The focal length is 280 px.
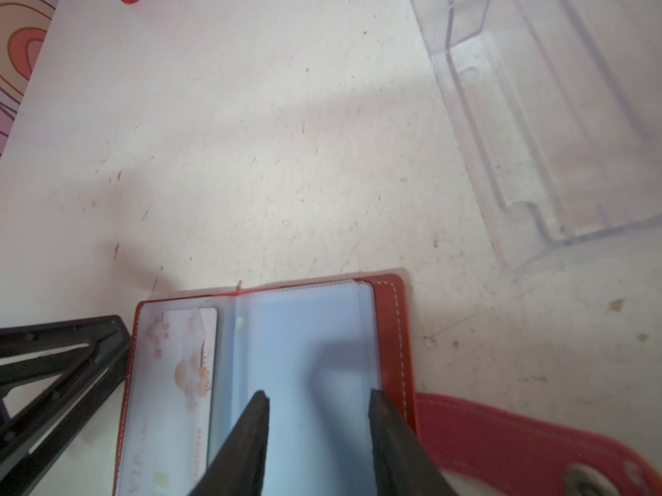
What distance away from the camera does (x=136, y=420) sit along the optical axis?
0.444ft

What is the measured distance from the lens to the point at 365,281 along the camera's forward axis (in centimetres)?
11.4

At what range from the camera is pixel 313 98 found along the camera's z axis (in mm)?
156

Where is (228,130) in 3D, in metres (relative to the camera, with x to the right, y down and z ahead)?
(-0.068, -0.072, 0.179)

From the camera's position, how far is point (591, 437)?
0.085m

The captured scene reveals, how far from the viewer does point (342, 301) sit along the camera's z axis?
0.114m

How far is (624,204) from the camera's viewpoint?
94 mm

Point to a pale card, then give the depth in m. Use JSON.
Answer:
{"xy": [183, 369], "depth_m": 0.132}

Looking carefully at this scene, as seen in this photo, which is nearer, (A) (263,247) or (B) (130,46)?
(A) (263,247)

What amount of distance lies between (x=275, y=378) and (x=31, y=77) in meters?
0.562

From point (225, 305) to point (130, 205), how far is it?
136 mm

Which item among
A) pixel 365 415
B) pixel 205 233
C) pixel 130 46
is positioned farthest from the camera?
pixel 130 46

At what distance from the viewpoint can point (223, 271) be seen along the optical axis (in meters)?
0.153

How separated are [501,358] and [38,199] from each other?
412mm

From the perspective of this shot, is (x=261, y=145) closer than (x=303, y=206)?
No

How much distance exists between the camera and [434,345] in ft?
0.346

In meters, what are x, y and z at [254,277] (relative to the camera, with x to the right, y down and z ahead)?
(-0.041, 0.015, 0.143)

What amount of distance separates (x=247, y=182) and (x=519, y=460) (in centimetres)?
16.2
